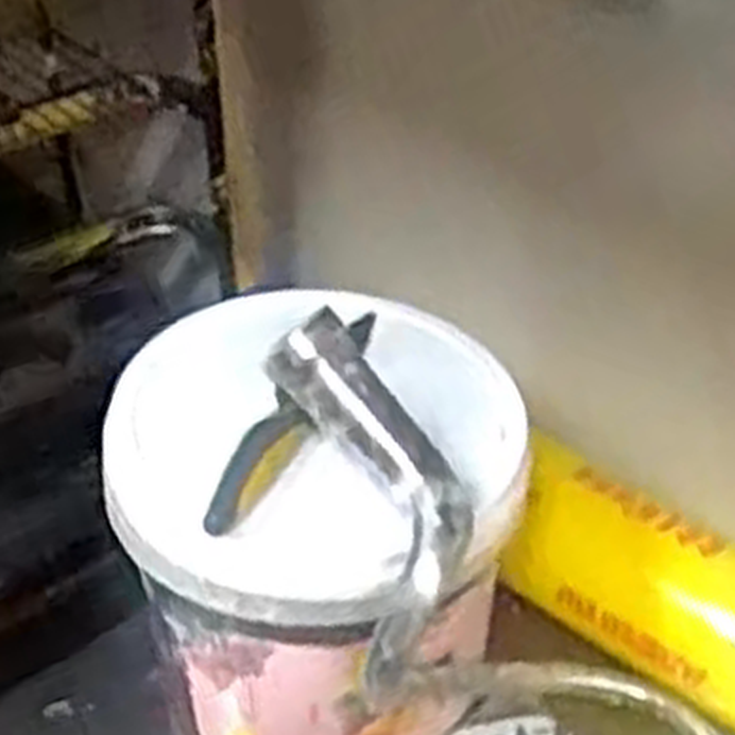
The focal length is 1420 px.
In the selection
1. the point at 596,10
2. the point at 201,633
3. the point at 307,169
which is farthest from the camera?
the point at 307,169

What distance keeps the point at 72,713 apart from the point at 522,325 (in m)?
0.382

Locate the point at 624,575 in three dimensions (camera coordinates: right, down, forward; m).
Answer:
(0.140, 0.113, 0.769)

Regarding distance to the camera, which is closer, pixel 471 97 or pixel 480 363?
pixel 480 363

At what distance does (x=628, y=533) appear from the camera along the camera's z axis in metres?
0.774

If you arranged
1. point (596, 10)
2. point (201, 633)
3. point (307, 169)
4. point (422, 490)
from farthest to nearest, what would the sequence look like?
point (307, 169) → point (596, 10) → point (201, 633) → point (422, 490)

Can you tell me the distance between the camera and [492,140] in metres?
0.879

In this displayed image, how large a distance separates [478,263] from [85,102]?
0.270 meters

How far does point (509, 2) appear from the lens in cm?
79.7

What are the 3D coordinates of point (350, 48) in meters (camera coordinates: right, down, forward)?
(-0.010, -0.187, 0.843)

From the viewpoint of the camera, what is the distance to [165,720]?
2.529 ft

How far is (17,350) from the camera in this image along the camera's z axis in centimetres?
92.4

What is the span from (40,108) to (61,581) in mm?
350

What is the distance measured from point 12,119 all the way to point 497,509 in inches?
15.34

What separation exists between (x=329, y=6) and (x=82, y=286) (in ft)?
0.852

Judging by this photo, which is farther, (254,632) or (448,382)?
(448,382)

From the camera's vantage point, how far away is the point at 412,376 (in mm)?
735

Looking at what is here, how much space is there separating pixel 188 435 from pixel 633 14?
13.23 inches

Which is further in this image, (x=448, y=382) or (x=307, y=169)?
(x=307, y=169)

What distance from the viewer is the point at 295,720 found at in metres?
0.694

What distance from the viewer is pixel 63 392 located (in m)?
0.942

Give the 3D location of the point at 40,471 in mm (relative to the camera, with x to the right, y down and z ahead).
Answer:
(-220, 70, 961)

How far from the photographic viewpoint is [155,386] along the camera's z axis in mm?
696
